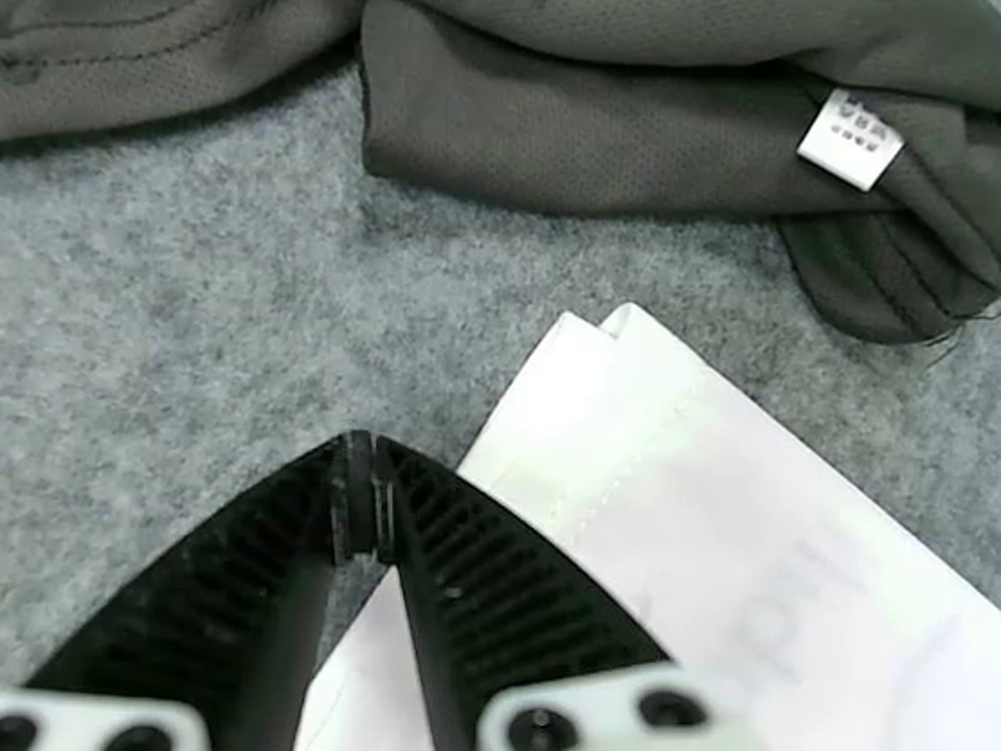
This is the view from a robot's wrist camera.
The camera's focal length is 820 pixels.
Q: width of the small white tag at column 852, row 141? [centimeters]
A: The small white tag at column 852, row 141: about 1.4 cm.
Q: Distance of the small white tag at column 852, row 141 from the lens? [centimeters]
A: I'd say 14.0 cm.
